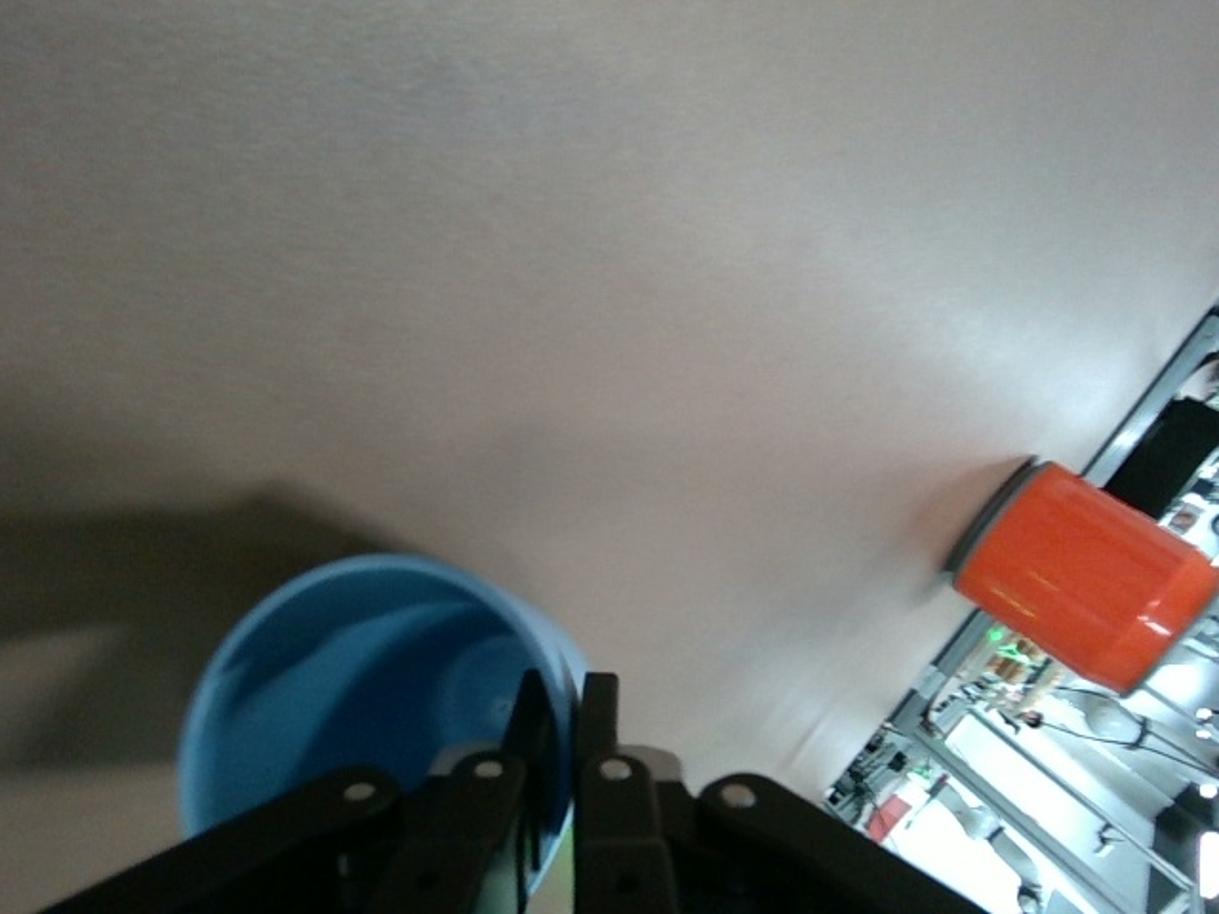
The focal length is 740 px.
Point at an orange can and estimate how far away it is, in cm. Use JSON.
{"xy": [1059, 560], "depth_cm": 74.8}
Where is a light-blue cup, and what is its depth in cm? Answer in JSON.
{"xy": [383, 661], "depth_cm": 20.4}
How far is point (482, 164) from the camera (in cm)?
14.9
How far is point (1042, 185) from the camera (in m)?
0.369
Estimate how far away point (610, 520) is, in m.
0.264
